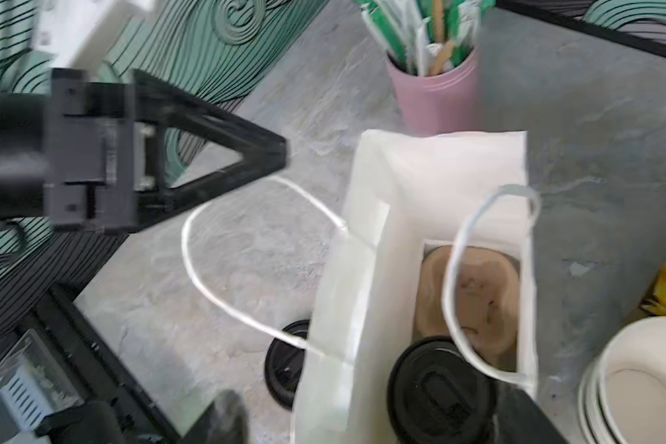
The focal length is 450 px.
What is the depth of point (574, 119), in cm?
59.0
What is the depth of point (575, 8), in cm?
66.9
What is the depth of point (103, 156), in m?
0.18
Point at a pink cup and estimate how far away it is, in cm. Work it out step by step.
Location: (436, 98)
Opposite edges: (396, 99), (478, 89)
Size in pixels = √((478 - 396)² + (99 - 89)²) = 83 px
True size ≈ 9.8 cm
Depth = focal length × true size / size in pixels = 450 × 9.8 / 83 = 53.1 cm
